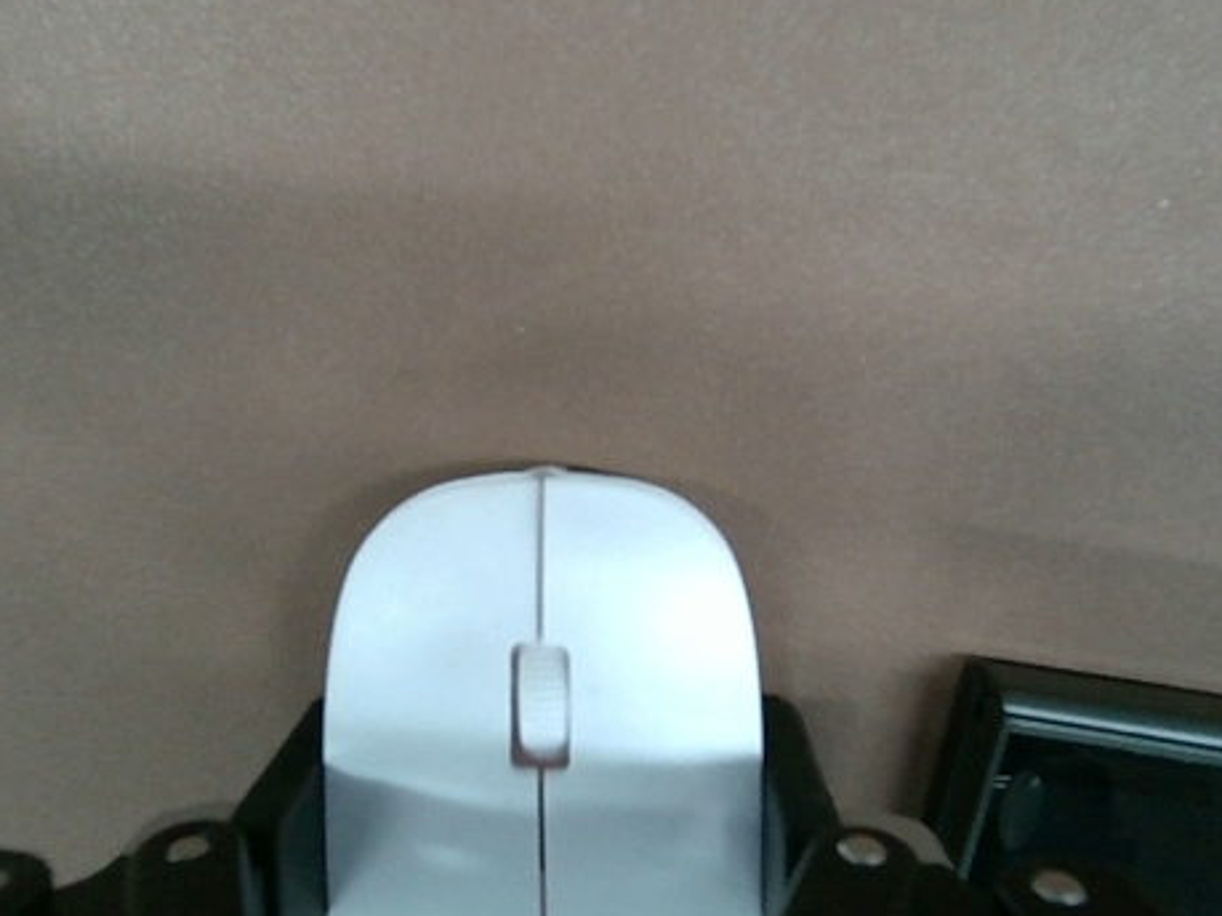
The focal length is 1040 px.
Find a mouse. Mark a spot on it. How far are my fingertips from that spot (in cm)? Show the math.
Where the fingertips would meet: pixel (553, 793), depth ~ 16.4 cm
Mouse: pixel (541, 738), depth ~ 13.1 cm
Ahead = object depth - fingertip depth = 13.1 - 16.4 = -3.3 cm
Right of the fingertips ~ 0.1 cm
Down from the fingertips ~ -2.0 cm
Total distance = sqrt(ahead**2 + right**2 + down**2) = sqrt((-3.3)**2 + 0.1**2 + (-2.0)**2) = 3.9 cm
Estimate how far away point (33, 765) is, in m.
0.151
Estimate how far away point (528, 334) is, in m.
0.140
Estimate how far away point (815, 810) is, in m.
0.127
